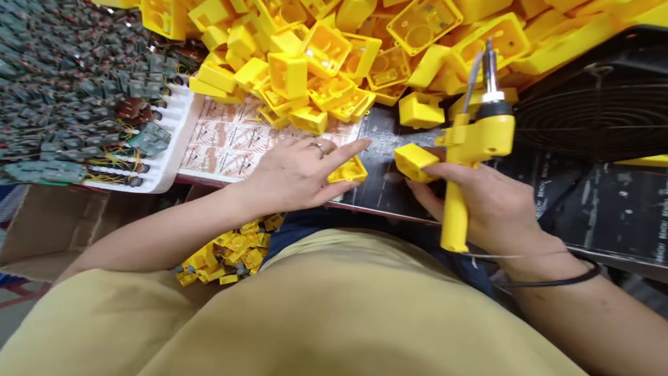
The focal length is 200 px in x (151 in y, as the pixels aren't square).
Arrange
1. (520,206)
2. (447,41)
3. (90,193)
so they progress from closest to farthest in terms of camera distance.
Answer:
(520,206), (447,41), (90,193)

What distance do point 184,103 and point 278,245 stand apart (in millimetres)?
373

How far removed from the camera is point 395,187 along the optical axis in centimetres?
26.4

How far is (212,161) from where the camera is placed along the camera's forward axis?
27.1 cm

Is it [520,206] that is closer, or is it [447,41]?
[520,206]

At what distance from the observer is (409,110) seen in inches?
9.36

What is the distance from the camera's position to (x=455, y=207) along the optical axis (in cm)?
19.1

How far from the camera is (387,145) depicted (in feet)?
0.878

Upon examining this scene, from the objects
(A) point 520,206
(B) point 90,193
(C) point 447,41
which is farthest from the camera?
(B) point 90,193

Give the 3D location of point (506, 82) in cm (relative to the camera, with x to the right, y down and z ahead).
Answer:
(17.4, -14.4, 22.9)

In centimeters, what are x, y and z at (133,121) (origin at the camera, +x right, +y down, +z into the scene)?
(-27.7, -12.3, 23.1)

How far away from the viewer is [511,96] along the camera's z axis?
226mm

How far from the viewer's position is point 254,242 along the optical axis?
0.483m

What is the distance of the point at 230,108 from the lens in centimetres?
27.7

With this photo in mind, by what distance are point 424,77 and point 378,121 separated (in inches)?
2.97

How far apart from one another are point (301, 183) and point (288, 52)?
179mm

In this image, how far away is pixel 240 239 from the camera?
1.503 ft

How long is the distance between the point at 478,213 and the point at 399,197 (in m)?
0.088

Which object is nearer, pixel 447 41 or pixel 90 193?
pixel 447 41

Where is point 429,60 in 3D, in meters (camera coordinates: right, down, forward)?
(0.090, -0.162, 0.200)

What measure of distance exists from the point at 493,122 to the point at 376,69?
15.4cm

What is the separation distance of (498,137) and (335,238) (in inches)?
10.48
